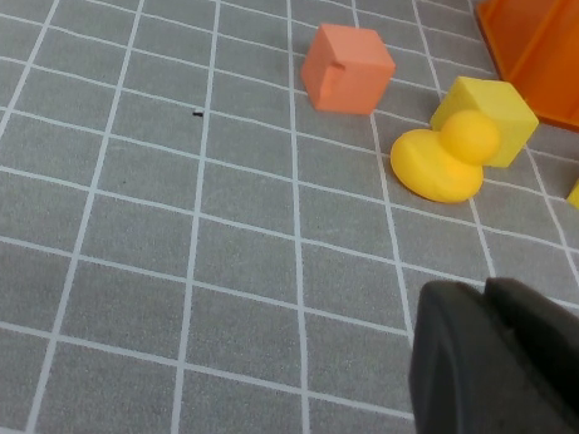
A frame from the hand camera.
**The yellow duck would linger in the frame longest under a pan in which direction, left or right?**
right

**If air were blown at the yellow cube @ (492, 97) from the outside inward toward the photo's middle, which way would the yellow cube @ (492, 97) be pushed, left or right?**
left

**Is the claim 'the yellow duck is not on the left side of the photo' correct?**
yes

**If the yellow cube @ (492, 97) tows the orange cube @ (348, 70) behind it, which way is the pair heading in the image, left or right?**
right

